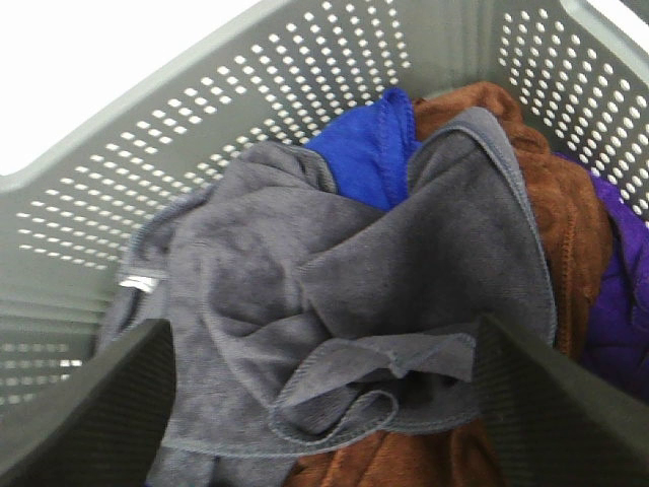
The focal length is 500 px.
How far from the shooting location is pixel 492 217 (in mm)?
240

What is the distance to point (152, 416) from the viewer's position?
105mm

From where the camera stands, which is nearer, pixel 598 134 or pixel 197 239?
pixel 598 134

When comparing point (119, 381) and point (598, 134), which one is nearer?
point (119, 381)

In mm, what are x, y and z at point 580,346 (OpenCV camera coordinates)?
(125, 61, 244)

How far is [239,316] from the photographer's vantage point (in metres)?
0.278

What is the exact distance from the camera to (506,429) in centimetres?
10.3

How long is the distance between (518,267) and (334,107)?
15.9cm

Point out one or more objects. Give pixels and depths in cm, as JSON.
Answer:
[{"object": "cloths", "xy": [355, 253], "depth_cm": 24.5}]

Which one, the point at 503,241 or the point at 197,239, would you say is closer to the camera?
the point at 503,241

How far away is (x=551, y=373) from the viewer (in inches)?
3.52

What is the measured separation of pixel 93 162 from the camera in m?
0.265

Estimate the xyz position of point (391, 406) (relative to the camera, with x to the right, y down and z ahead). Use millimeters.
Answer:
(34, 90, 244)

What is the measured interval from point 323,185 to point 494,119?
0.099 m

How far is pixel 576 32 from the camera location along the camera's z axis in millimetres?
225

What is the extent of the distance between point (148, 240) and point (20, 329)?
9.1 cm

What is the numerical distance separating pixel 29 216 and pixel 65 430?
23.7 centimetres

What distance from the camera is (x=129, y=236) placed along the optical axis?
1.092 feet
